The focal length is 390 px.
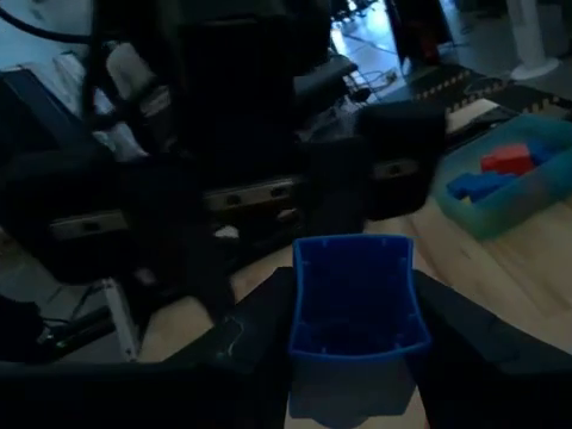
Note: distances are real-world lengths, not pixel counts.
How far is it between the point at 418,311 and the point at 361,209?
0.267 ft

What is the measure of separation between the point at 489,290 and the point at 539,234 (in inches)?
3.92

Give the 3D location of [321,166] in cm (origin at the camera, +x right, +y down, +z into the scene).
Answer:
(1.5, -2.0, 16.1)

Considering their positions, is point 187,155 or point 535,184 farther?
point 535,184

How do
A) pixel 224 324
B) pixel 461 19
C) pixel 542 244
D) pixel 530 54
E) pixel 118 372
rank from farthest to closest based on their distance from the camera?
pixel 461 19
pixel 530 54
pixel 542 244
pixel 224 324
pixel 118 372

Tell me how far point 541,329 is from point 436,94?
9.591 ft

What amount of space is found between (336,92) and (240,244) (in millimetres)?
458

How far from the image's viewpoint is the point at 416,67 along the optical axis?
3.611m

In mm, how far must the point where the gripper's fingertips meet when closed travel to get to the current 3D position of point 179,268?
75

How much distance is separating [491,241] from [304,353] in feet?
1.520

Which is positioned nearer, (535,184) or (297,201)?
(297,201)

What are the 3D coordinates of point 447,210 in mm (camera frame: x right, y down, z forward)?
(224, -6, 521)

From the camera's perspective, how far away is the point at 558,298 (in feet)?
1.192

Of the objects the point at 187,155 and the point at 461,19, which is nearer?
the point at 187,155

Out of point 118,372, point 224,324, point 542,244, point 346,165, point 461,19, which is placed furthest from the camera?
point 461,19

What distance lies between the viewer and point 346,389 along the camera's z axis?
83 millimetres

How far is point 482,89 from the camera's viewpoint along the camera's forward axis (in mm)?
2631

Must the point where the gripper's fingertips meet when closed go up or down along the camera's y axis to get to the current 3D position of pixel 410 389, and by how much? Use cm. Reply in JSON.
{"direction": "down", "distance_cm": 1.9}

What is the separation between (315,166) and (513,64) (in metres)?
3.226

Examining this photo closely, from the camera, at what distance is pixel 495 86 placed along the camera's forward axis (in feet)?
8.510

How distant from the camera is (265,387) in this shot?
67 millimetres

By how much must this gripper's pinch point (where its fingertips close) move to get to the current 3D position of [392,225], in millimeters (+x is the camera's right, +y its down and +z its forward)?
(146, -2, 481)

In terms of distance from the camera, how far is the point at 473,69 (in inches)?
117.83

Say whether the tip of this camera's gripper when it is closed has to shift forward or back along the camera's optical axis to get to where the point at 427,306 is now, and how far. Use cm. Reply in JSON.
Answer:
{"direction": "back", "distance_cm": 2.7}

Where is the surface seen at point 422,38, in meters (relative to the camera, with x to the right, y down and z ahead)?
(1.249, -1.605, 3.455)

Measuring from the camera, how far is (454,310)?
0.076m

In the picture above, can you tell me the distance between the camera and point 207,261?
142 mm
